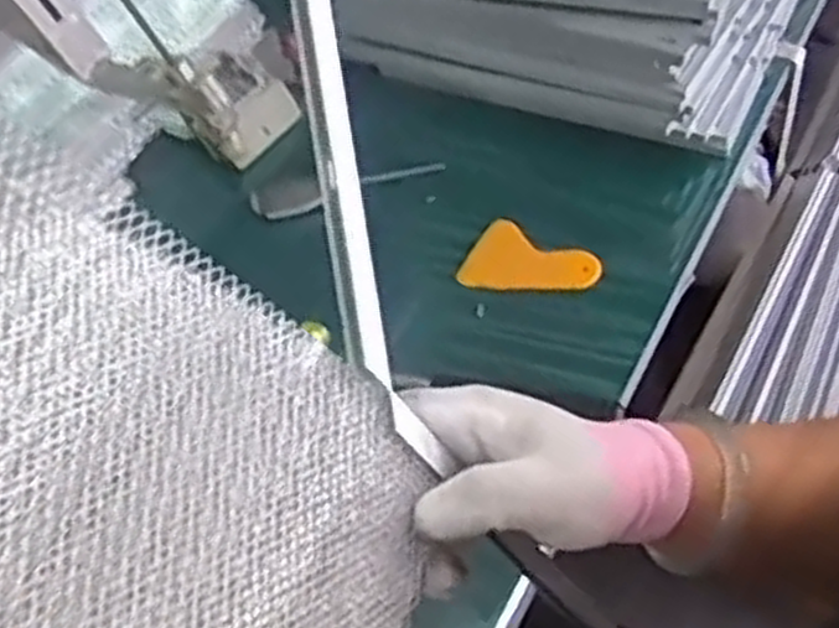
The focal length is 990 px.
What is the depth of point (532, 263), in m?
0.761
